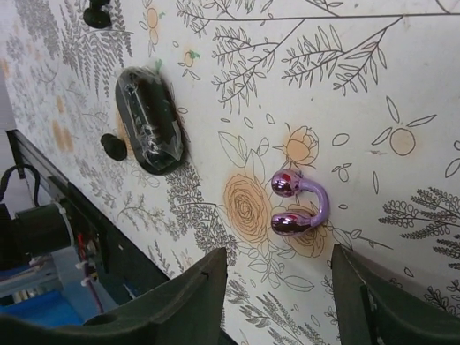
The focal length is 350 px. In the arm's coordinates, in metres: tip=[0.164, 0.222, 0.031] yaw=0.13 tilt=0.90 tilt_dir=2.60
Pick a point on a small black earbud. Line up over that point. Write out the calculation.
Small black earbud: at (97, 18)
Where the gripper would land: (311, 240)
Error right in the image ≈ -0.185 m
Error up in the image ≈ 0.110 m
Image right, in the arm's axes = (cos(yaw), sin(yaw)) = (cos(0.13), sin(0.13)) = (0.992, 0.130)
Image up, in the arm's axes = (-sin(yaw), cos(yaw)) = (-0.130, 0.992)
Move = error right × image right + error up × image up = -0.185 × (0.992, 0.130) + 0.110 × (-0.130, 0.992) = (-0.198, 0.085) m
Goal = tip + move = (0.164, 0.222) + (-0.198, 0.085) = (-0.034, 0.307) m
Distance to move = √((-0.198)² + 0.085²) = 0.215 m
Already lined up (within 0.02 m)? 0.215 ≥ 0.02, so no
